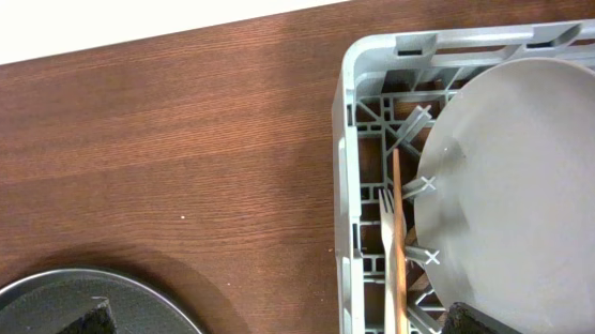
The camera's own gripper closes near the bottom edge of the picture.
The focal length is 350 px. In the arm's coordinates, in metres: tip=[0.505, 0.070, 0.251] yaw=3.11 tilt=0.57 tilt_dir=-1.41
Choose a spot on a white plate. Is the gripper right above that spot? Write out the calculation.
White plate: at (520, 218)
Where the gripper would land: (311, 260)
Offset right in the image ≈ 0.144 m
Offset up in the image ≈ 0.036 m
Image right, in the arm's axes = (cos(yaw), sin(yaw)) = (cos(3.11), sin(3.11)) = (-1.000, 0.032)
Image up, in the arm's axes = (-sin(yaw), cos(yaw)) = (-0.032, -1.000)
Move = offset right · image right + offset up · image up = 0.144 · (-1.000, 0.032) + 0.036 · (-0.032, -1.000) = (-0.145, -0.031) m
Goal = tip + move = (0.505, 0.070) + (-0.145, -0.031) = (0.360, 0.039) m
Distance to move = √((-0.145)² + (-0.031)²) = 0.148 m
Lined up (within 0.02 m)? 0.148 ≥ 0.02, so no
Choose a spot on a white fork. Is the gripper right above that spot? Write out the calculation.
White fork: at (386, 207)
Where the gripper would land: (311, 260)
Offset right in the image ≈ 0.071 m
Offset up in the image ≈ 0.051 m
Image right, in the arm's axes = (cos(yaw), sin(yaw)) = (cos(3.11), sin(3.11)) = (-1.000, 0.032)
Image up, in the arm's axes = (-sin(yaw), cos(yaw)) = (-0.032, -1.000)
Move = offset right · image right + offset up · image up = 0.071 · (-1.000, 0.032) + 0.051 · (-0.032, -1.000) = (-0.073, -0.049) m
Goal = tip + move = (0.505, 0.070) + (-0.073, -0.049) = (0.432, 0.021) m
Distance to move = √((-0.073)² + (-0.049)²) = 0.088 m
Lined up (within 0.02 m)? 0.088 ≥ 0.02, so no
